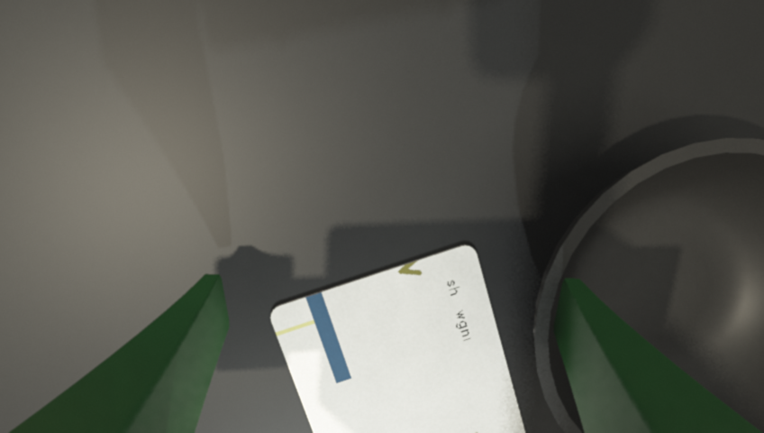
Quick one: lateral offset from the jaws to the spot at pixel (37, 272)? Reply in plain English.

About 83 mm to the left, I think.

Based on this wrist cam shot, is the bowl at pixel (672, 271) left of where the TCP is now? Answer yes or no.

No

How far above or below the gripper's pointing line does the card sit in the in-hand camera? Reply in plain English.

25 mm down in the tool frame.

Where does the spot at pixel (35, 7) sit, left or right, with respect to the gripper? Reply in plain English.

I'm going with left.

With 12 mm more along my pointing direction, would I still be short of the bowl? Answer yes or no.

Yes

